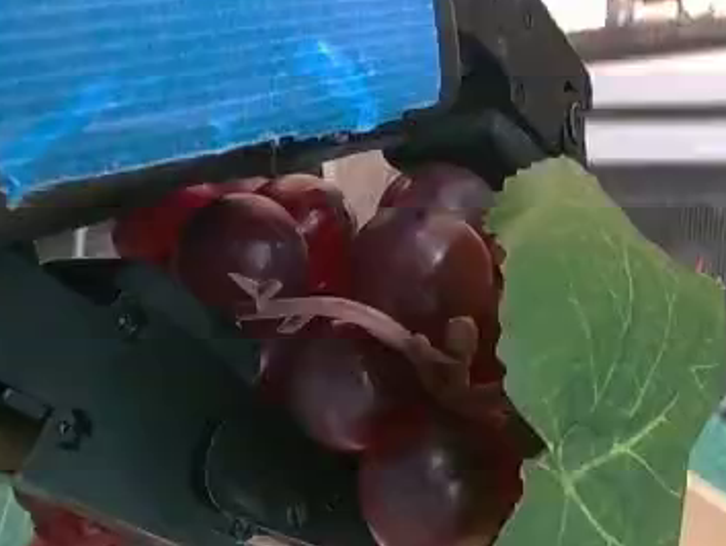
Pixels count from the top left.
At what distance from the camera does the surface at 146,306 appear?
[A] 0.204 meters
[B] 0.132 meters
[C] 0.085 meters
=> [C] 0.085 meters
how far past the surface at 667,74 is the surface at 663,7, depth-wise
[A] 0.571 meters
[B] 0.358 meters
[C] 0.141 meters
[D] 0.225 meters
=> [D] 0.225 meters
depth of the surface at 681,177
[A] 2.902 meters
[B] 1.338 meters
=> [B] 1.338 meters
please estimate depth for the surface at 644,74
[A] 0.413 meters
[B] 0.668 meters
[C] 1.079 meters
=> [C] 1.079 meters
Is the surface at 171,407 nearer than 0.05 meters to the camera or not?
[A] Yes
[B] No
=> [B] No
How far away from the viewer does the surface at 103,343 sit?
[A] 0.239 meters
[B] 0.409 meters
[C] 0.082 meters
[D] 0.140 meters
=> [C] 0.082 meters
